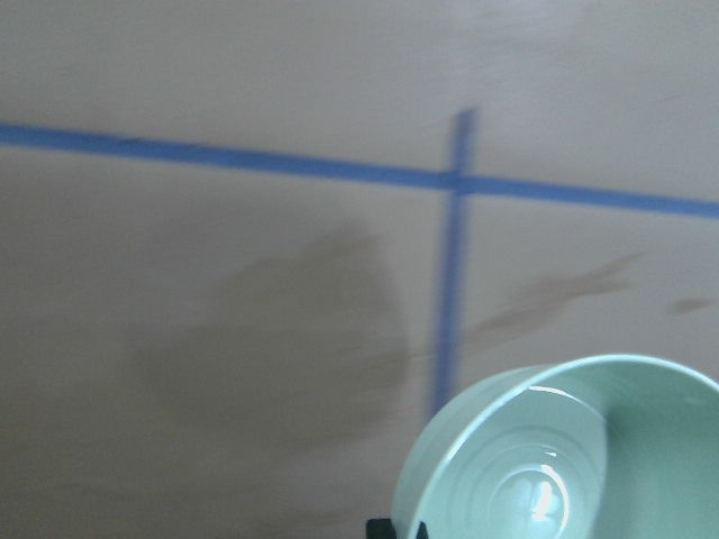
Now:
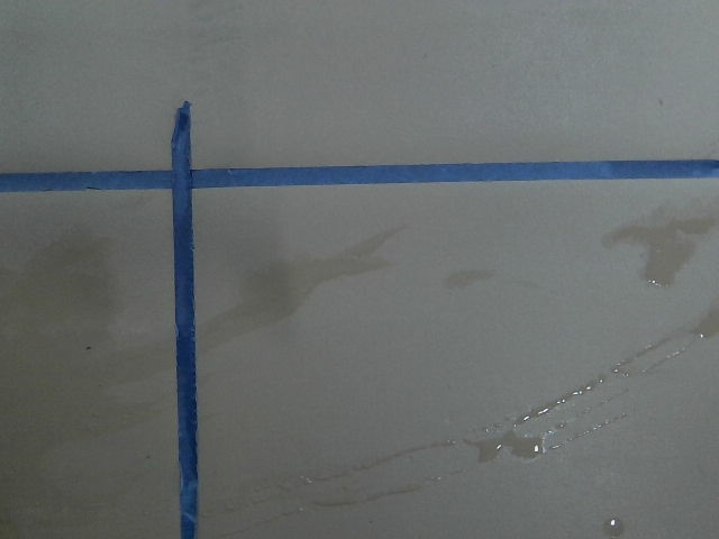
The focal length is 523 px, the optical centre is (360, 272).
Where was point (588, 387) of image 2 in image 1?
out of view
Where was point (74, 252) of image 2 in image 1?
[348, 245]
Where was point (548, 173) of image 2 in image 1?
out of view
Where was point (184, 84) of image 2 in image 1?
[465, 89]
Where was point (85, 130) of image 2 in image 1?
[368, 120]
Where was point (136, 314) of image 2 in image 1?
[404, 316]
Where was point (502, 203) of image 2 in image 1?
out of view
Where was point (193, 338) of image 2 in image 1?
[457, 344]
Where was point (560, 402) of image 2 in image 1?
out of view
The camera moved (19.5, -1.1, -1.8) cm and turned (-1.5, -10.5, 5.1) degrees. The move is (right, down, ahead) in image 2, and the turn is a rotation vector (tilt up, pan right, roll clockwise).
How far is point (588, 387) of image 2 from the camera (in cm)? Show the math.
Match in image 1: out of view, so can't triangulate
Depth ≈ 29.3 cm
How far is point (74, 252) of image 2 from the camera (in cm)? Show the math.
Match in image 1: (348, 245)
Lens distortion: small
Without the rotation = (348, 245) rotated by (1.5, 10.5, -5.1) degrees = (441, 228)
Parallax in x = 441 - 74 = 367 px
Pixels from centre = 441 - 360 = 81 px
Depth = (focal length × move right - pixels from centre × move ahead) / parallax = (523 × 19.5 - 81 × (-1.8)) / 367 = (10198.5 - (-145.8)) / 367 = 10344.3 / 367 = 28.2 cm
